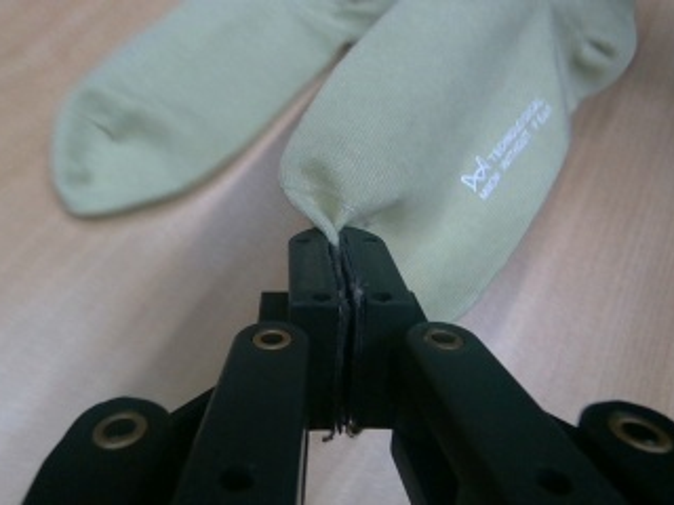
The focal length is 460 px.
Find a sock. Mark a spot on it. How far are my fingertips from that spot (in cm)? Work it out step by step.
Where the fingertips would meet: pixel (330, 279), depth ≈ 11.2 cm
Sock: pixel (424, 158), depth ≈ 12.0 cm
Ahead = object depth - fingertip depth = 12.0 - 11.2 = 0.8 cm
Right of the fingertips ≈ 2.6 cm
Down from the fingertips ≈ -3.1 cm
Distance = √(ahead² + right² + down²) = √(0.8² + 2.6² + (-3.1)²) = 4.1 cm
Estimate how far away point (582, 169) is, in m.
0.207
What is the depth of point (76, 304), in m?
0.159
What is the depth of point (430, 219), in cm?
12.3
